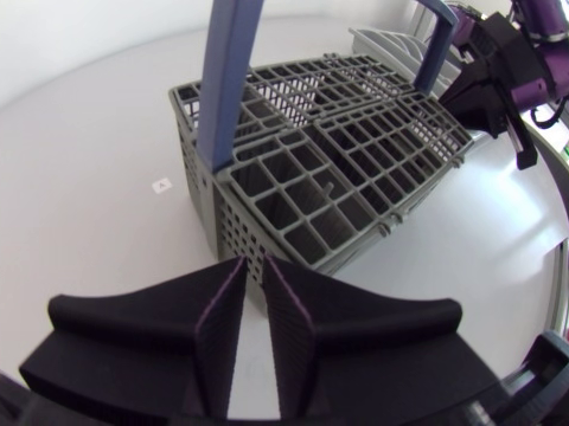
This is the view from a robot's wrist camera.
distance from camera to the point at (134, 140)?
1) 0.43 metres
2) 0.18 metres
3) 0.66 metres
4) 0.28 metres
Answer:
4
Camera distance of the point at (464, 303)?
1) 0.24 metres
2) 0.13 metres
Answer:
1
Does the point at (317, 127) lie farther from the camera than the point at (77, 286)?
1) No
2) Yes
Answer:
1
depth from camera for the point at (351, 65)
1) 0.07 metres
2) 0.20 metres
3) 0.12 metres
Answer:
2
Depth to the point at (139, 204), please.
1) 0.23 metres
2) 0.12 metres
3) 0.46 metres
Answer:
1
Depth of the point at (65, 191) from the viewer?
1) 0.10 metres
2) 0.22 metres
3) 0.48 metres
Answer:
2
